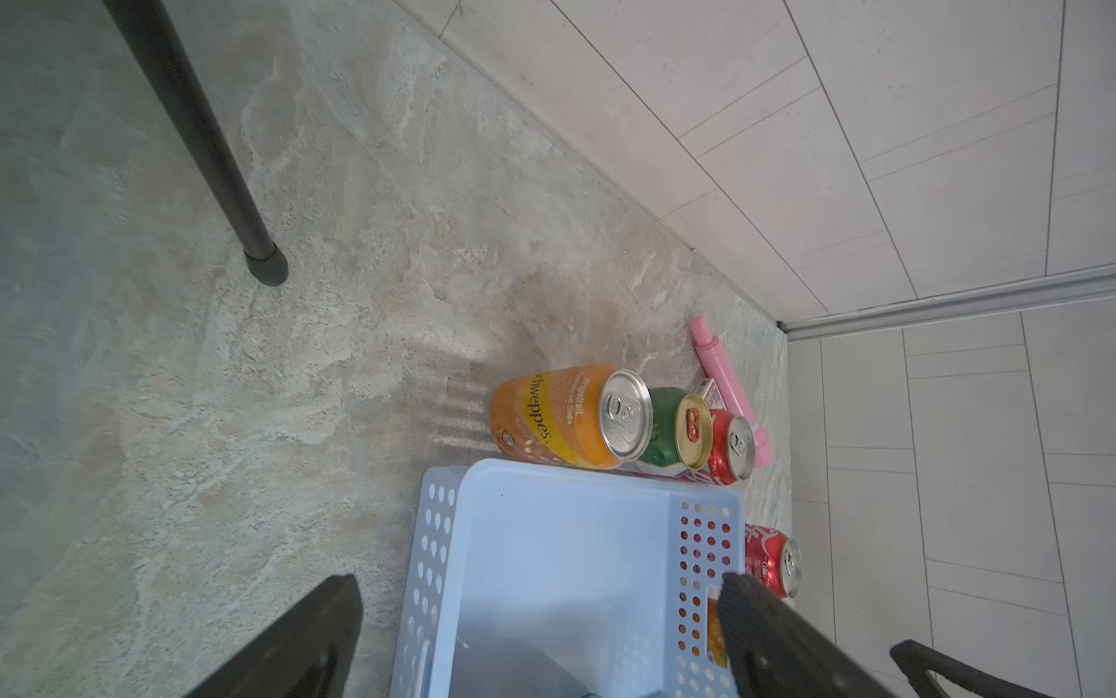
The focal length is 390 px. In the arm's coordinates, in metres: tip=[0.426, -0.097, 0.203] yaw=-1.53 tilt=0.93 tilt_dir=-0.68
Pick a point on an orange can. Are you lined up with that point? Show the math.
Orange can: at (571, 415)
Spot straight below the gripper: (335, 502)
Offset right in the picture ≈ 0.102 m
Offset up in the picture ≈ 0.047 m
Picture right, in the arm's axes = (cos(yaw), sin(yaw)) = (cos(-1.53), sin(-1.53)) = (0.041, -0.999)
Picture up, in the arm's axes = (-sin(yaw), cos(yaw)) = (0.999, 0.041)
Move = offset right × picture right + offset up × picture up = 0.102 × (0.041, -0.999) + 0.047 × (0.999, 0.041) = (0.051, -0.100) m
Target = tip + move = (0.426, -0.097) + (0.051, -0.100) = (0.477, -0.197) m
Distance to move = √(0.051² + (-0.100)²) = 0.112 m
Lined up (within 0.02 m)? 0.112 ≥ 0.02, so no
